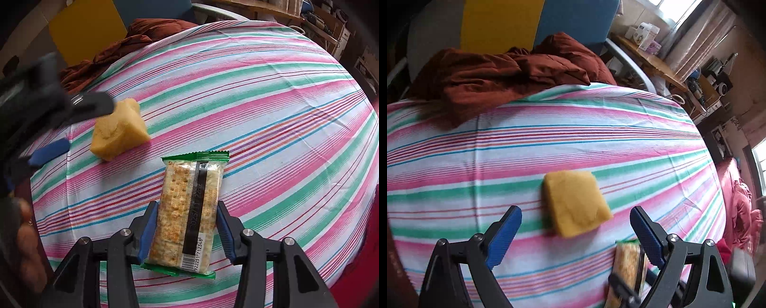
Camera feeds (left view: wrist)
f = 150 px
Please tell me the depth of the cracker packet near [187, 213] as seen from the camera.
Looks like 104 millimeters.
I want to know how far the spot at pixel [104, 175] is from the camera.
Somewhere near 159 millimeters.
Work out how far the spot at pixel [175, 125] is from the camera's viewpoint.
158 millimeters or so.
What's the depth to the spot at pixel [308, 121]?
Roughly 129 millimeters from the viewpoint.
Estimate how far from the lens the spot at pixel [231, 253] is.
Somewhere near 64 millimeters.
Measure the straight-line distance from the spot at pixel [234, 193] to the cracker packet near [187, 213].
I get 49 millimeters.
